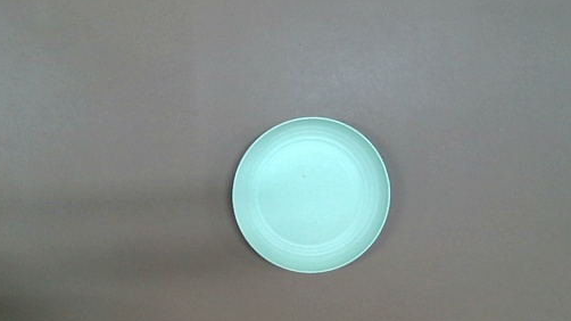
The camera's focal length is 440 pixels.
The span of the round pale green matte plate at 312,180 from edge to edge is 22.3 centimeters.
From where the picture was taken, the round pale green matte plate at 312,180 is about 63.8 centimeters away.
